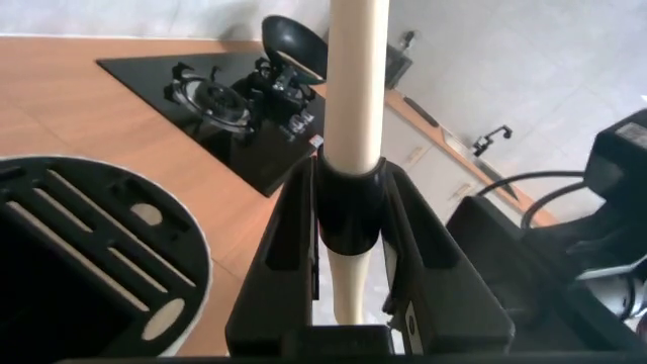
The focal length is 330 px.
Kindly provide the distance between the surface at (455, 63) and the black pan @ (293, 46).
139.7 cm
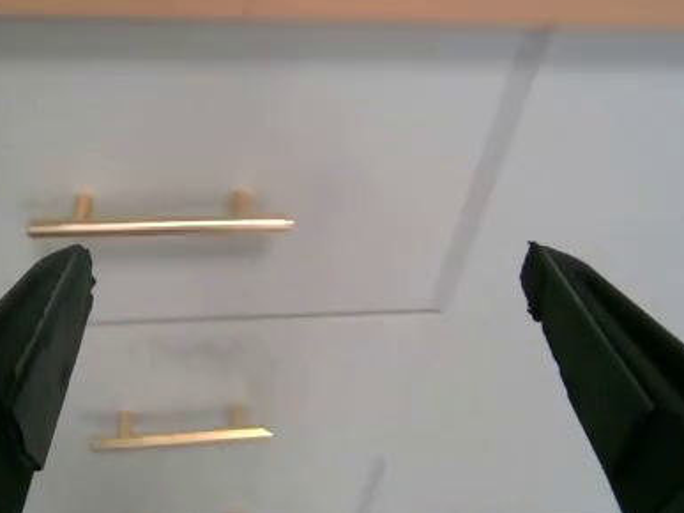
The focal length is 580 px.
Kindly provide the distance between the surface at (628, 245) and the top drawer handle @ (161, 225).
31.7 cm
